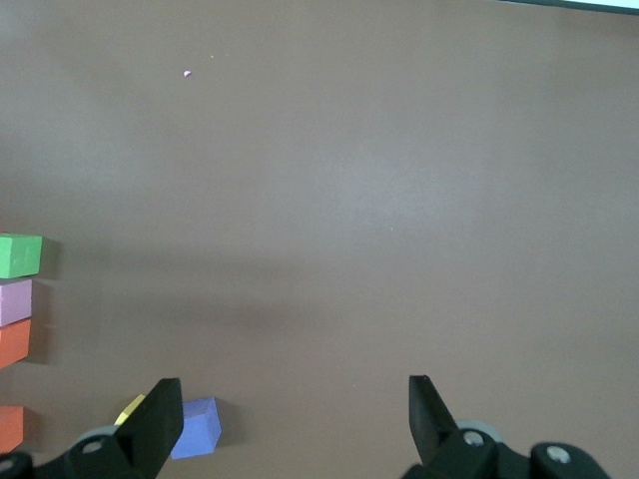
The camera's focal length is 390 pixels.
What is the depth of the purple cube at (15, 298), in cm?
59.0
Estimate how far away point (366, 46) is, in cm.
58.5
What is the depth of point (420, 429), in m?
0.13
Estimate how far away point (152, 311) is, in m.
0.61
